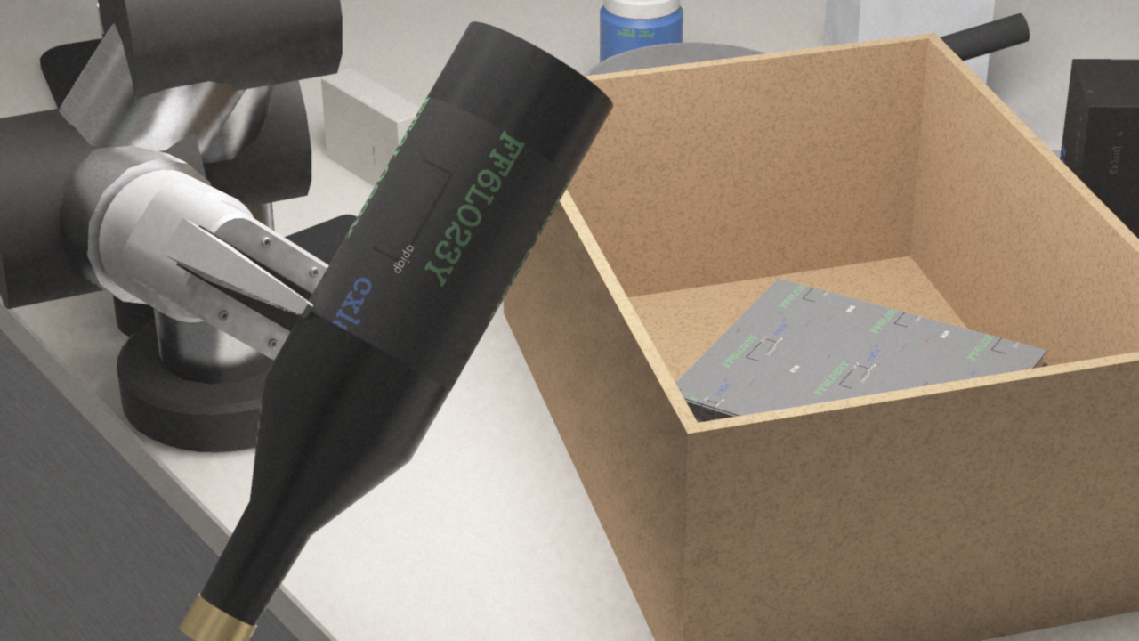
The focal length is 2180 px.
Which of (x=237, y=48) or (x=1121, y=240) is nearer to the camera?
(x=237, y=48)

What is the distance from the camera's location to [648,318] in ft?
4.820

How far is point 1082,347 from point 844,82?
0.264 metres

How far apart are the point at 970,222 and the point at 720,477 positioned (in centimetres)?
41.6

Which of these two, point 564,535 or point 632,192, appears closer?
point 564,535

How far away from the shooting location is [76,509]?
8.464ft

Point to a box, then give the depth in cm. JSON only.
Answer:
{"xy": [363, 123], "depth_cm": 161.4}

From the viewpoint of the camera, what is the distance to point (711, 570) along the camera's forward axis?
1.112 meters

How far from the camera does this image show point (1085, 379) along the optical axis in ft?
3.649

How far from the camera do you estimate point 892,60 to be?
1.449 meters

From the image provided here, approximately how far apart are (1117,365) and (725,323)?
0.391 m

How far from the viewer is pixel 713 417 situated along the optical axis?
124.6cm

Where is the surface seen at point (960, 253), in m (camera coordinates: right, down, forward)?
(0.260, -0.045, 1.448)

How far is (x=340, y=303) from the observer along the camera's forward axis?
3.139 feet

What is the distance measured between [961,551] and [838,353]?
0.159 meters

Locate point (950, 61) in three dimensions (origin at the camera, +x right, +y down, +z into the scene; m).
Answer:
(0.248, -0.168, 1.418)

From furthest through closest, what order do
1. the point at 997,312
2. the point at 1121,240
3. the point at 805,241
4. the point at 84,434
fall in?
the point at 84,434
the point at 805,241
the point at 997,312
the point at 1121,240

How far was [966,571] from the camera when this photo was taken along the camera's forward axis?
3.806ft
